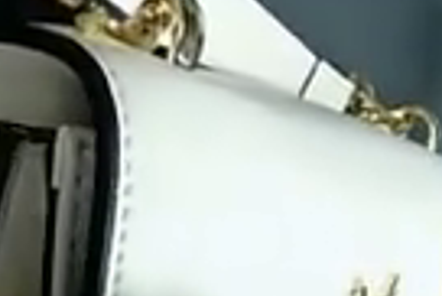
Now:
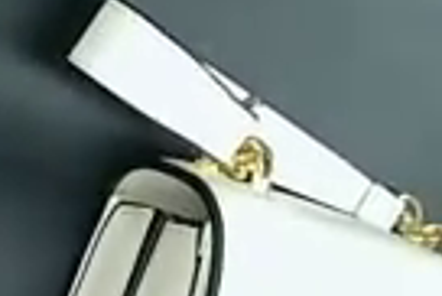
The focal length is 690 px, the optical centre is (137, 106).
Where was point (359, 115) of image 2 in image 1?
out of view
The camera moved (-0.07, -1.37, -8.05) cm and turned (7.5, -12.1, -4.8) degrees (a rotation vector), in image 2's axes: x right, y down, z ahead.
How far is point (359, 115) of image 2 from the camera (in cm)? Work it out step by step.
Match in image 1: out of view, so can't triangulate
Estimated depth: about 27.7 cm
